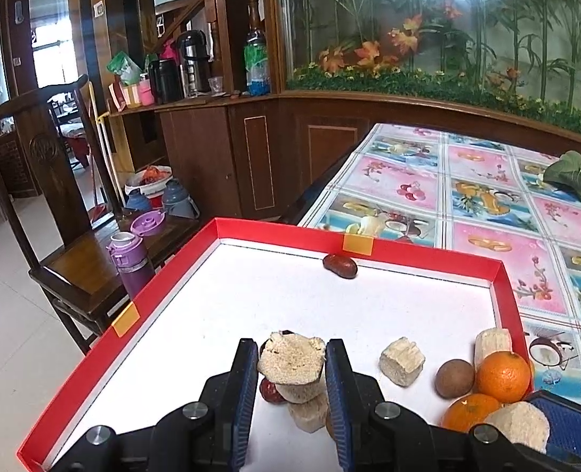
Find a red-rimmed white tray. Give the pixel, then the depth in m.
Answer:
(449,261), 0.245 m

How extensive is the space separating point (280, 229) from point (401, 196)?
0.662 feet

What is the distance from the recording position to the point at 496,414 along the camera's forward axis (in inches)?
3.25

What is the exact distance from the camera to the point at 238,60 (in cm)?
141.1

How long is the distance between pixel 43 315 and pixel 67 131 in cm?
258.9

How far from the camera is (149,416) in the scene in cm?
16.3

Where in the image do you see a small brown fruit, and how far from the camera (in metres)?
(453, 377), 0.152 metres

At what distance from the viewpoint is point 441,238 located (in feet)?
1.079

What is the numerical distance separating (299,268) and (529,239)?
28.1cm

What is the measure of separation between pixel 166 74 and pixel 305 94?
0.712 metres

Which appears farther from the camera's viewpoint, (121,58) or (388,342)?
(121,58)

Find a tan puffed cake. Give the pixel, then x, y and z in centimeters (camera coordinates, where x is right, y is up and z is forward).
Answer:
(291, 359), at (0.0, -4.7, 12.0)

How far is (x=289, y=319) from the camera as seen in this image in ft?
0.750

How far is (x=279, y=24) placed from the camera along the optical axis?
4.161ft

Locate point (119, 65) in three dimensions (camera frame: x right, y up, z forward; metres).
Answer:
(-0.938, 0.965, 1.471)

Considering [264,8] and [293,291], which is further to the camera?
[264,8]

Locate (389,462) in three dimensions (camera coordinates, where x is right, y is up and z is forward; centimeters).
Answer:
(2.3, -5.2, 6.0)

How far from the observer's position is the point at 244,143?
150.1cm

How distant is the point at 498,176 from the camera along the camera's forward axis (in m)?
0.481

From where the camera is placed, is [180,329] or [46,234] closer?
[180,329]
